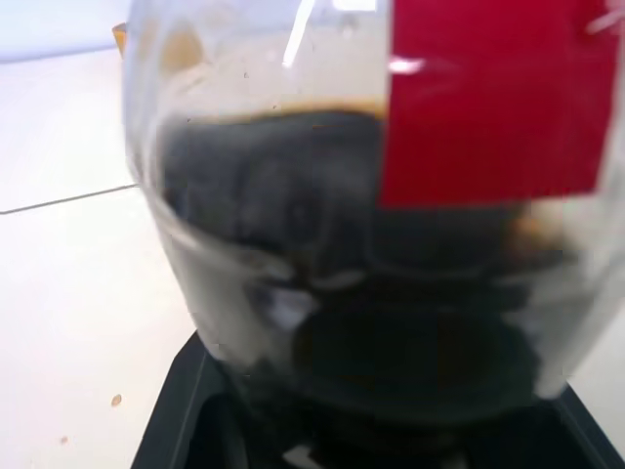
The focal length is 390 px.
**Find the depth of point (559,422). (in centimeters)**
7 cm

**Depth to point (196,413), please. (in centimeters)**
6 cm

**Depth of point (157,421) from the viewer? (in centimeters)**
6 cm

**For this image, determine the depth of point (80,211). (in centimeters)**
24 cm

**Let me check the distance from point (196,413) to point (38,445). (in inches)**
4 in

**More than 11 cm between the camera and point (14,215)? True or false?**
true

